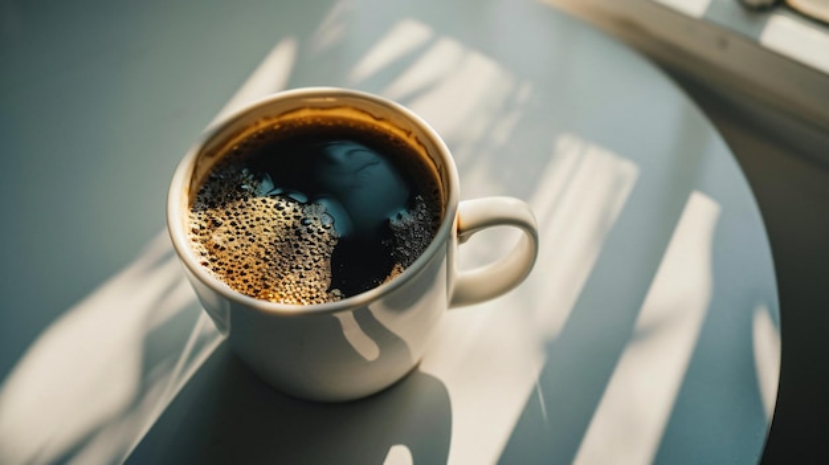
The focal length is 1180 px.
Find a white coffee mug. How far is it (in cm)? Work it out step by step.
Position in the image: (368, 315)
Endpoints: (188, 276), (535, 257)
Size in the image = sqrt((535 - 188)^2 + (276 - 257)^2) = 348 px
Real size: about 10.2 cm
Depth = focal length * real size / size in the image = 1180 * 10.2 / 348 = 34.6 cm
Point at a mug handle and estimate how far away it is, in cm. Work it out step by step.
Position in the image: (503, 265)
Endpoints: (477, 302), (510, 198)
Size in the image = sqrt((510 - 477)^2 + (302 - 198)^2) = 109 px
Real size: about 3.4 cm
Depth = focal length * real size / size in the image = 1180 * 3.4 / 109 = 36.8 cm
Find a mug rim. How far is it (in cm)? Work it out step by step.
Position in the image: (294, 309)
Endpoints: (167, 219), (458, 187)
Size in the image = sqrt((458 - 167)^2 + (219 - 187)^2) = 293 px
Real size: about 8.5 cm
Depth = focal length * real size / size in the image = 1180 * 8.5 / 293 = 34.2 cm
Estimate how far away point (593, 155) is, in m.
0.442
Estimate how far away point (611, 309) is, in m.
0.401
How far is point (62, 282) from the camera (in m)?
0.409
